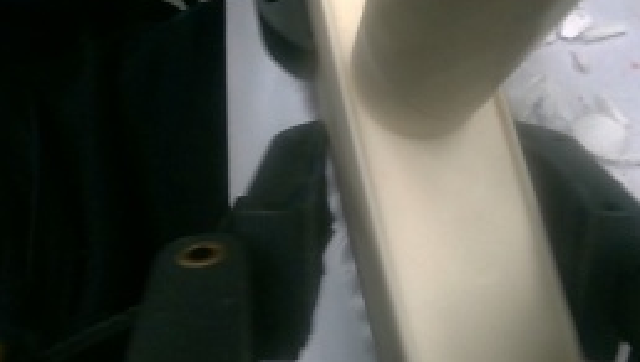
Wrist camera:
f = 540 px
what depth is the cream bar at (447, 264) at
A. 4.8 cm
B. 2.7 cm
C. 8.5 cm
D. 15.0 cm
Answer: C
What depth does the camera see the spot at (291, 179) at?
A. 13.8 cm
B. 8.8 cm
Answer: B
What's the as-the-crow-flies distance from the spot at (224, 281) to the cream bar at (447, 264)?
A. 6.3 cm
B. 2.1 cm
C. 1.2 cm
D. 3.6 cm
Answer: D
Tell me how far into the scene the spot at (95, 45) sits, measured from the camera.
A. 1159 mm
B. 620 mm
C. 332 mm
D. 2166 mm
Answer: C
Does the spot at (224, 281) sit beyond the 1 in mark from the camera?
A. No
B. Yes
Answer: B
